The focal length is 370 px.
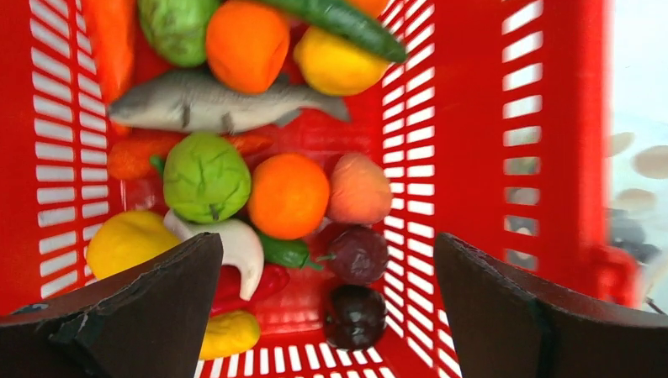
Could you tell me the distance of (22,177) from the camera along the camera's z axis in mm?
211

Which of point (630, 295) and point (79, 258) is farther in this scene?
point (79, 258)

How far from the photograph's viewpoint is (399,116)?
1.070ft

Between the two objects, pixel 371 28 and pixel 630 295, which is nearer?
pixel 630 295

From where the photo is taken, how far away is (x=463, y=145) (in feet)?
0.780

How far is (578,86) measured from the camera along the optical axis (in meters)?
0.158

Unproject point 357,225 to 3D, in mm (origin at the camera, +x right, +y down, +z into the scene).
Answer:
(20, 34, 330)

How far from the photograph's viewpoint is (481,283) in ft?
0.329

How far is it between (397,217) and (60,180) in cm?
26.3

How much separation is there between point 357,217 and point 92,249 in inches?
8.24

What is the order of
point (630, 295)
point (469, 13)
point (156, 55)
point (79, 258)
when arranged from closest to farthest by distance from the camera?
point (630, 295)
point (469, 13)
point (79, 258)
point (156, 55)

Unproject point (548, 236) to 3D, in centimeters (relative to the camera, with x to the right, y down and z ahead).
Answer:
(10.3, 2.3, 17.4)

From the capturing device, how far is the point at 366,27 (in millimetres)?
273

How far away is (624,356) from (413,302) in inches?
10.56

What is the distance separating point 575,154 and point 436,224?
4.80 inches

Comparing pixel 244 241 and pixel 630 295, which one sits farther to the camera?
pixel 244 241

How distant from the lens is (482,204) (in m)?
0.220

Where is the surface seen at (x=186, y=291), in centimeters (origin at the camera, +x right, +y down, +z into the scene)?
(-4.7, 3.2, 11.2)

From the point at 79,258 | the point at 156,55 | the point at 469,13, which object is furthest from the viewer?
the point at 156,55

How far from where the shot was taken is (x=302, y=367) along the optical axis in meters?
0.309

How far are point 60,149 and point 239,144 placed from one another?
131 millimetres

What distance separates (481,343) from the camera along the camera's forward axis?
101mm

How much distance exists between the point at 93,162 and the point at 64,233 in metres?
0.065
